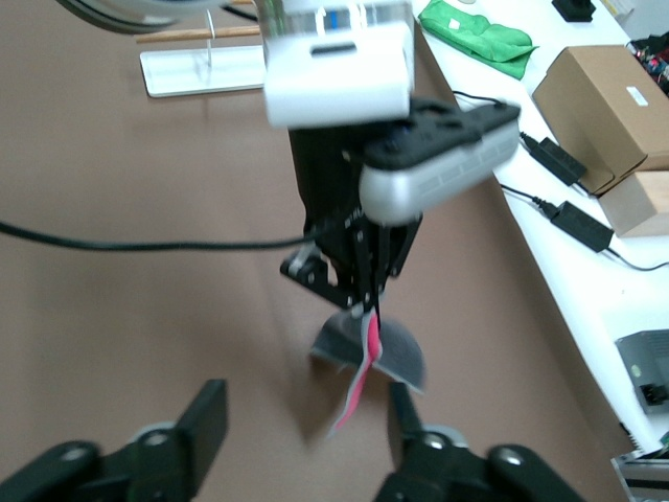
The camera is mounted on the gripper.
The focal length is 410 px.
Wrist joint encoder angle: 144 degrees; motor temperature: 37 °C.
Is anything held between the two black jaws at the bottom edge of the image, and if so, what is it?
No, the jaws at the bottom edge are open and are not holding anything.

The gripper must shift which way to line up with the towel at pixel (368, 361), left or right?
right

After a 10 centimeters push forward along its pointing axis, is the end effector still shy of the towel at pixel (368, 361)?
yes

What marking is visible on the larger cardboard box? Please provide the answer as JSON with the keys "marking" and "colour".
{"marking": "small rectangular label", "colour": "white"}

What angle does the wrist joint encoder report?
The wrist joint encoder reports an angle of 144 degrees.

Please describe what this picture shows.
The picture shows a black and white robotic arm holding a thin, flexible grey, white and pink item above a brown surface, with the open black jaws of another gripper in the foreground and a white table bearing boxes, power adapters and a green cloth to the right.

